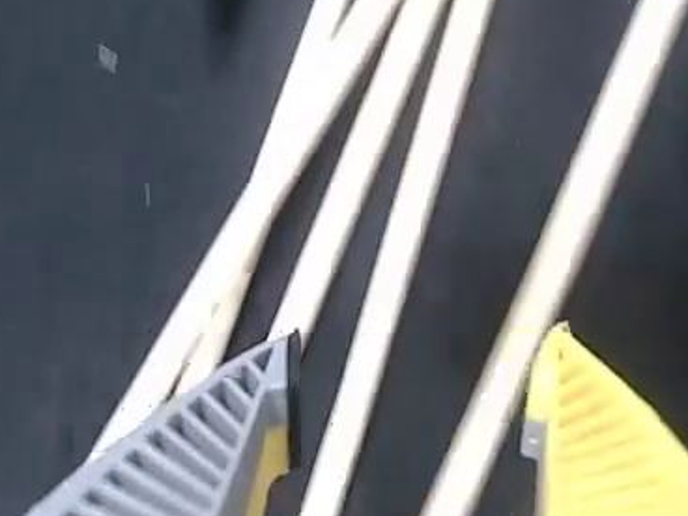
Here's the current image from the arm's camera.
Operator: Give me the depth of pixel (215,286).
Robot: Depth: 16.7 centimeters.
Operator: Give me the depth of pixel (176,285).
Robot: Depth: 16.8 centimeters.
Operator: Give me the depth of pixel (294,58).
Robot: Depth: 16.4 centimeters.
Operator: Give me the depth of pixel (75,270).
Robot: Depth: 17.2 centimeters.
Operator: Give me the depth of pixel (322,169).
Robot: Depth: 16.3 centimeters.
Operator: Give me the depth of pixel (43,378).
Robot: Depth: 17.3 centimeters.
